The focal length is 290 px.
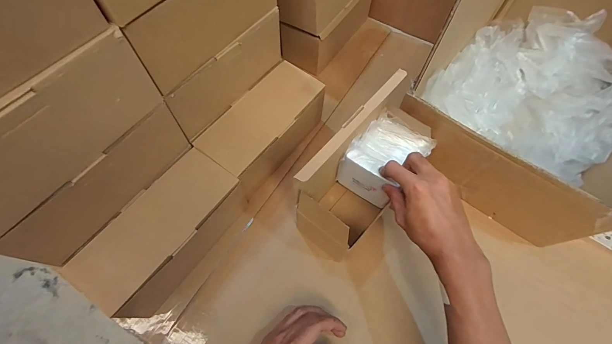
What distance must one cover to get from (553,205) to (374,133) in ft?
0.826

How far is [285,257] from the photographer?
45.1cm

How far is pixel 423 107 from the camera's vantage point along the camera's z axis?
1.339 ft

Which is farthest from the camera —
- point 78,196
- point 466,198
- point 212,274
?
point 466,198

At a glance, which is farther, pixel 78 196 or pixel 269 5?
pixel 269 5

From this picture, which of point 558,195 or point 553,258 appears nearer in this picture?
point 558,195

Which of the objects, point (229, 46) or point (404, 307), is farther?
point (404, 307)

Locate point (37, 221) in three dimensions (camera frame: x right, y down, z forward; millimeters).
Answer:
(-266, 48, 289)

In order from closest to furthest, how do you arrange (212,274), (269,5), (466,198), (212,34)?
(212,34), (269,5), (212,274), (466,198)

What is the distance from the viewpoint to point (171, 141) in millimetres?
387

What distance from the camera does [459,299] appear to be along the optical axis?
0.989ft

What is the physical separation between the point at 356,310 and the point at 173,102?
378 mm

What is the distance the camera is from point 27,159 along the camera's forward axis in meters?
0.263

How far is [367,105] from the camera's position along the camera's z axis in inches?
14.06

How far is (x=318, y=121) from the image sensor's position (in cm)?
54.9

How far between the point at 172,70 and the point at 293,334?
0.346 m

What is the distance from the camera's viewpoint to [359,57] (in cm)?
64.0

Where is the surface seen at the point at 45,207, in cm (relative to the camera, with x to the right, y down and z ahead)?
(-25.6, 3.5, 28.6)

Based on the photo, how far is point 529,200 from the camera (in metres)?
0.407

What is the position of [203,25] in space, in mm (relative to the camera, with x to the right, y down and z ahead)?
(-116, -165, 329)

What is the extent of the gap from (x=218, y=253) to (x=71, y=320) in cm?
111.0

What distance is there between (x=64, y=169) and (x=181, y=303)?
23.7cm

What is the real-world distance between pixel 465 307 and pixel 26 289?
1.568 meters
